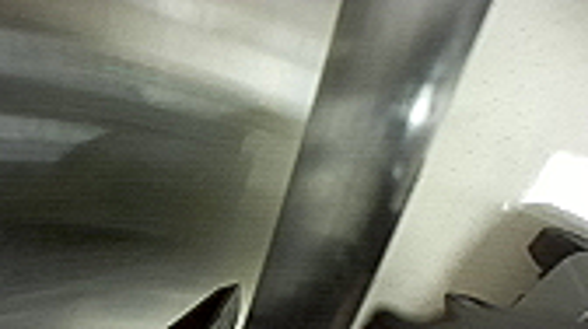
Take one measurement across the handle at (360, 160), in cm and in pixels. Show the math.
Physical size: about 3.6 cm
Edge pixels: (305, 137), (412, 182)
Size in pixels = sqrt((412 - 305)^2 + (182 - 137)^2) = 116 px
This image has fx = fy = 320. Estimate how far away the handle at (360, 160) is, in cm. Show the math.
Depth = focal length * physical size / size in pixels = 320 * 3.6 / 116 = 9.9 cm
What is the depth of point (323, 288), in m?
0.106
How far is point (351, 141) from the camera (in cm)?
9.5
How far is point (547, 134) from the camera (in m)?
0.649
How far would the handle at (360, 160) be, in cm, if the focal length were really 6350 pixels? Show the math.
Depth = focal length * physical size / size in pixels = 6350 * 3.6 / 116 = 197.1 cm
